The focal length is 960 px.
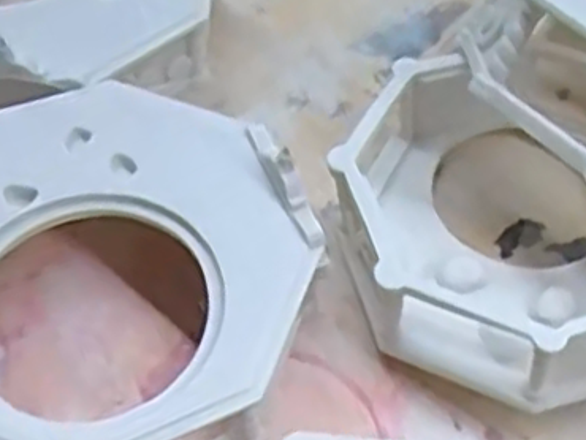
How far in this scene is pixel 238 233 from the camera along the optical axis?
10.95 inches

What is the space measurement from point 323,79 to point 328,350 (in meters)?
0.111

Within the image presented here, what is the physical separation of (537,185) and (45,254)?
0.546ft

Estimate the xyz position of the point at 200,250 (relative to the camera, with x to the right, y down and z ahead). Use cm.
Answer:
(-2.6, 0.8, 27.5)

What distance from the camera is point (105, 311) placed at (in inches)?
11.79

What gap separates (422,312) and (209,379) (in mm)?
71

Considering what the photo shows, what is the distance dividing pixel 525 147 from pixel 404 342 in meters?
0.095

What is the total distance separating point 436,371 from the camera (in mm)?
287

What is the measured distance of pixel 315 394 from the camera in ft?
0.952

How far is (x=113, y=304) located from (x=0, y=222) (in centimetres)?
4.5

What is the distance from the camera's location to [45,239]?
0.309 m

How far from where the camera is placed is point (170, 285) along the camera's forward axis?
1.122 ft

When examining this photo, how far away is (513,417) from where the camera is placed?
0.942 ft

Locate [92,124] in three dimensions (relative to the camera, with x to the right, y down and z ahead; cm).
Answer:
(-6.0, -2.9, 29.3)

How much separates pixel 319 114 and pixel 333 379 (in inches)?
4.08

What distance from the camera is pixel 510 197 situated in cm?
33.1

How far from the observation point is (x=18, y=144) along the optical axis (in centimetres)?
29.0

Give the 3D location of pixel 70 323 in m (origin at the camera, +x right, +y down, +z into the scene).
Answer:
(-0.066, 0.031, 0.297)
